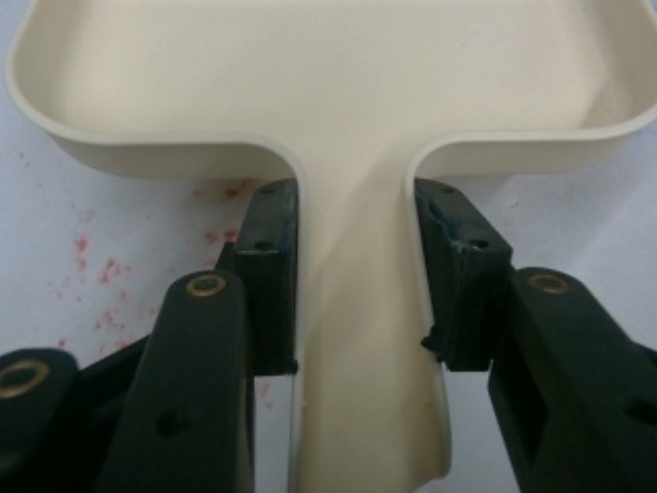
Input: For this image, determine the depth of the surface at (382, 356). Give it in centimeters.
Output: It's roughly 9.7 centimeters from the lens.
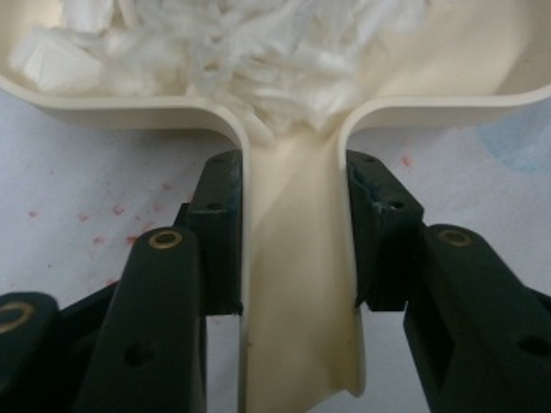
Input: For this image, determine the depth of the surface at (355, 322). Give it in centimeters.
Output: It's roughly 8.6 centimeters from the lens.
